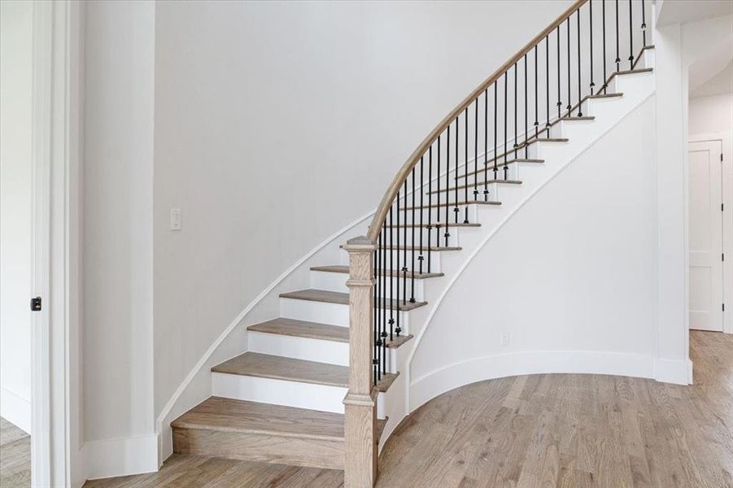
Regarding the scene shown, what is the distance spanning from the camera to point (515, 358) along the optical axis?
3.38 meters

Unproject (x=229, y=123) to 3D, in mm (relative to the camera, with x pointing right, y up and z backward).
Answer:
(-890, 782, -2668)

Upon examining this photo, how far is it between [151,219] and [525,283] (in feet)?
9.02

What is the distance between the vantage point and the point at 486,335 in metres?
3.27

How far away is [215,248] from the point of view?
2.57 metres

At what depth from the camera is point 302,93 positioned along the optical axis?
3.38 m

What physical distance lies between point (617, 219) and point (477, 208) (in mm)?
1167

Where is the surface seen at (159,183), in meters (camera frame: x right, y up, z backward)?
(-1.06, 0.31, -2.12)

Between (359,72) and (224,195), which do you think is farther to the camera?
(359,72)

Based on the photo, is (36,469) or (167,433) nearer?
(36,469)

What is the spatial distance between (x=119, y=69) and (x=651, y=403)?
149 inches

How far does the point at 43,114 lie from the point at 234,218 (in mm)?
1138

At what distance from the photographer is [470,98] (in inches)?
118

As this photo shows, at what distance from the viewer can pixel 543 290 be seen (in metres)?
3.40

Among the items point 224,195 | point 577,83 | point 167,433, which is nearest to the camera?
point 167,433

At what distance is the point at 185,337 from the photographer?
233 centimetres

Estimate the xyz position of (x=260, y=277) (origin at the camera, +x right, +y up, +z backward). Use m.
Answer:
(-0.76, -0.24, -2.98)

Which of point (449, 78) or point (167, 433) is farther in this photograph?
point (449, 78)

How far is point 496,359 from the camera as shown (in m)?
3.31

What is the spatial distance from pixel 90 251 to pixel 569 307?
3.38m

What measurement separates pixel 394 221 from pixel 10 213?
288 cm

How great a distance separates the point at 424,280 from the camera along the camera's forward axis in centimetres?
283

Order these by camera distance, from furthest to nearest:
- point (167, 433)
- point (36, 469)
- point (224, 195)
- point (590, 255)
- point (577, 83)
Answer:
1. point (577, 83)
2. point (590, 255)
3. point (224, 195)
4. point (167, 433)
5. point (36, 469)
